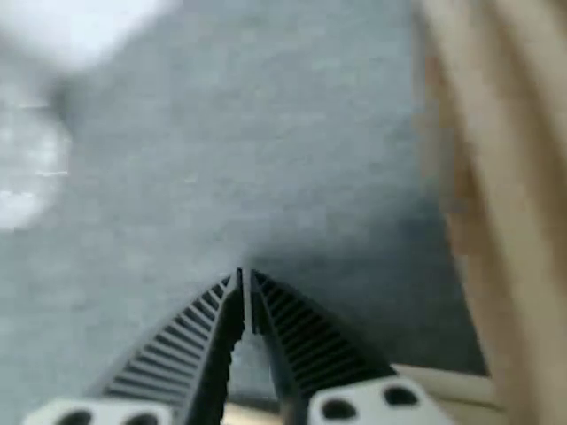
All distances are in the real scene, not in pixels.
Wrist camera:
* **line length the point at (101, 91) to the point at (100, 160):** 39 millimetres
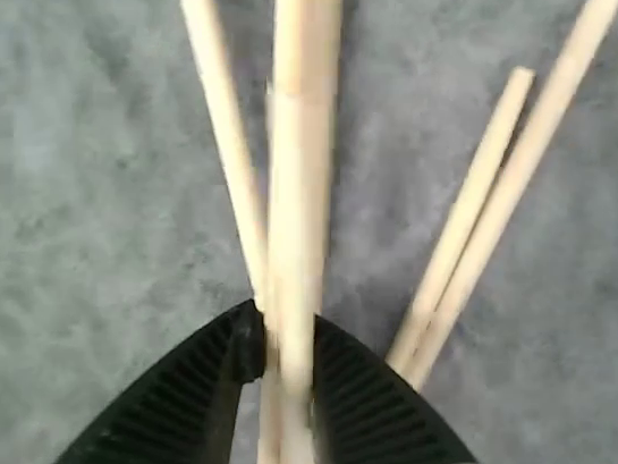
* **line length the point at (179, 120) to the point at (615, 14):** 102 millimetres
